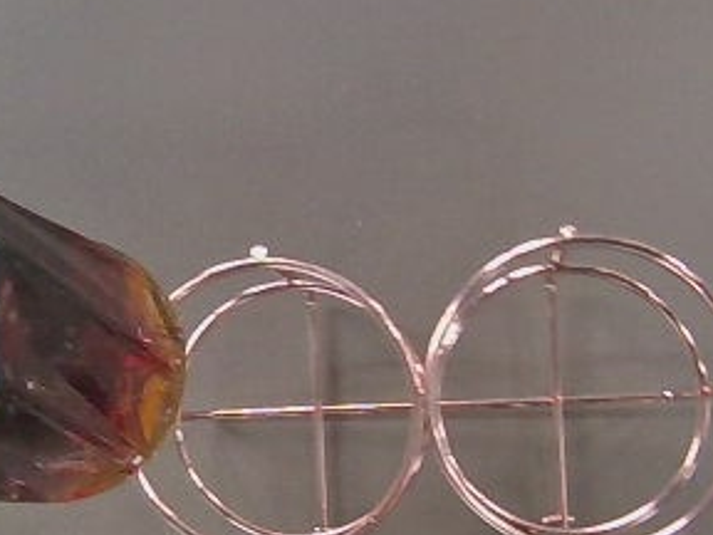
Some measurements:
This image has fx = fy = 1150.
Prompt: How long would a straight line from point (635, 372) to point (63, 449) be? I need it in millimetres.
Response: 276

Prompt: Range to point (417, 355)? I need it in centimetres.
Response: 43.6

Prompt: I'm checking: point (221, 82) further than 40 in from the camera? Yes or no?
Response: No

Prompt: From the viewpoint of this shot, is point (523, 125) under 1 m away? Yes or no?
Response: Yes

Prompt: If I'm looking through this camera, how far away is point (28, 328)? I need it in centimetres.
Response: 18.9

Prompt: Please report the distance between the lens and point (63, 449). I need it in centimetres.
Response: 20.5

